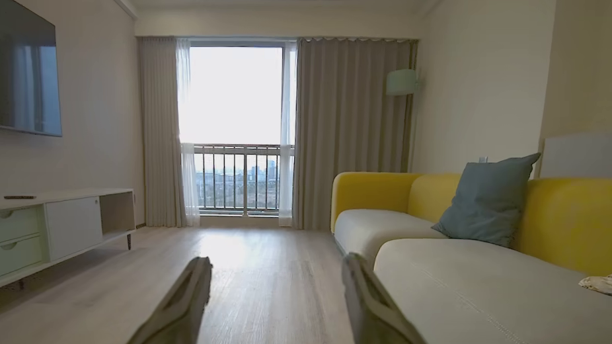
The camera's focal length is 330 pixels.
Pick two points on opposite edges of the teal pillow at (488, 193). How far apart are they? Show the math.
True size ≈ 32.9 cm
Opposite edges: (458, 184), (524, 204)
Size in pixels = √((524 − 458)² + (204 − 184)²) = 69 px
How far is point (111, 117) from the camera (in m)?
2.738
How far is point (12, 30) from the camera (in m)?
1.612
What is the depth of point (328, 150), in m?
3.405
